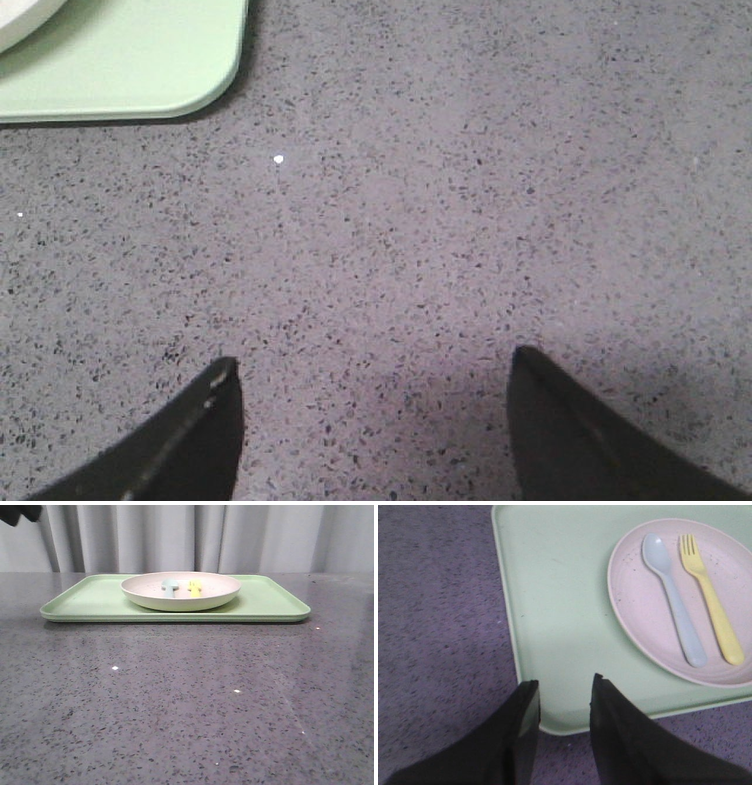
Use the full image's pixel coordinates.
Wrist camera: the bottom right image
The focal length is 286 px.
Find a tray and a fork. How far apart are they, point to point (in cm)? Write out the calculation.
Tray: at (553, 592), depth ≈ 29.7 cm
Fork: at (710, 599), depth ≈ 32.1 cm
Offset in the image plane ≈ 17.4 cm
Depth offset = 32.1 − 29.7 = 2.4 cm
Distance = √(offset in the image plane² + depth offset²) = √(17.4² + 2.4²) = 17.6 cm
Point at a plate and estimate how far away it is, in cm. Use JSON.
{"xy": [635, 603], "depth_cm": 30.6}
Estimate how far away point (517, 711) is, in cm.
8.8
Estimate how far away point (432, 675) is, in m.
0.24
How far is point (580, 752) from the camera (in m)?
0.24
